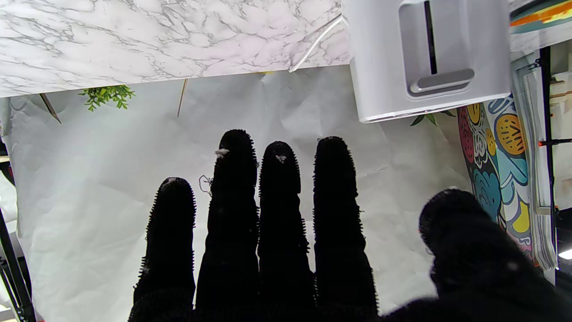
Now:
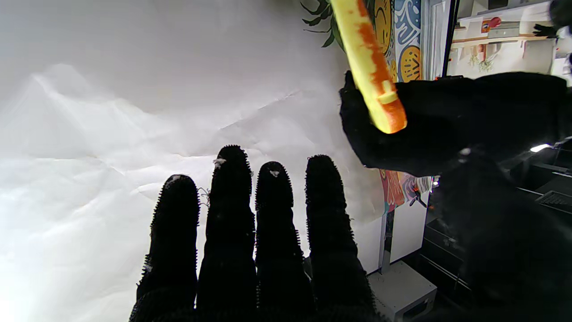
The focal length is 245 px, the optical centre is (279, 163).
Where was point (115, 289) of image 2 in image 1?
out of view
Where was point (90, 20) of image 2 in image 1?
[245, 125]
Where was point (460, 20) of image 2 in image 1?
[555, 75]
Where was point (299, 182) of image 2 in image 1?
[398, 249]
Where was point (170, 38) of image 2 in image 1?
[295, 132]
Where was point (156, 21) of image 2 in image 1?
[286, 121]
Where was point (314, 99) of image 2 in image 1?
[409, 171]
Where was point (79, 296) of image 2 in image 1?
out of view
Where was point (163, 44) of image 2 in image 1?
[290, 136]
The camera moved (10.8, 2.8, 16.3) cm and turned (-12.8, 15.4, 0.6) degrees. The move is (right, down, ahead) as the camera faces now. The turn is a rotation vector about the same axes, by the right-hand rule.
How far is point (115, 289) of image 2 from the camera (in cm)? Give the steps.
Match in image 1: out of view, so can't triangulate
Depth by eye ≈ 65.2 cm
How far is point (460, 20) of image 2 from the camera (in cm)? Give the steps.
Match in image 1: (555, 75)
Lens distortion: too large to triangulate
Depth by eye ≈ 202.9 cm
